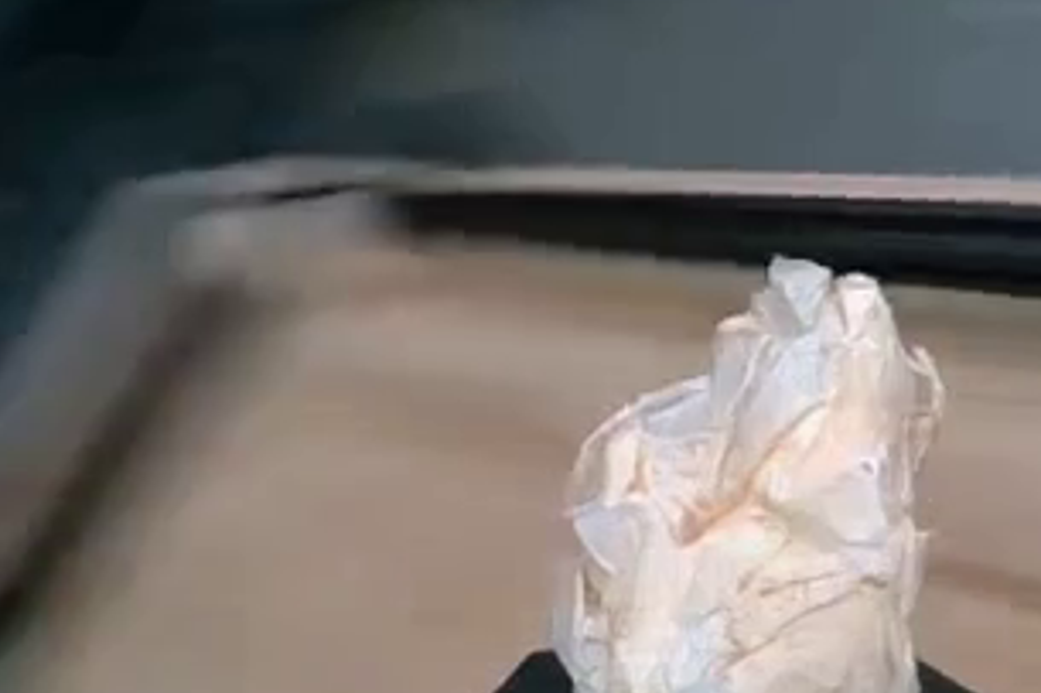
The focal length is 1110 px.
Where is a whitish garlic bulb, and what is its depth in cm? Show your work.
Position in the image: (749, 629)
Edge pixels: (565, 614), (912, 642)
Size in the image = √((912 - 565)² + (642 - 614)²) = 348 px
True size ≈ 3.0 cm
Distance from the camera = focal length × true size / size in the image = 1110 × 3.0 / 348 = 9.6 cm
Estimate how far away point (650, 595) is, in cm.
9.3
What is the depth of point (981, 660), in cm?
28.6
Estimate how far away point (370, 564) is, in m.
0.43
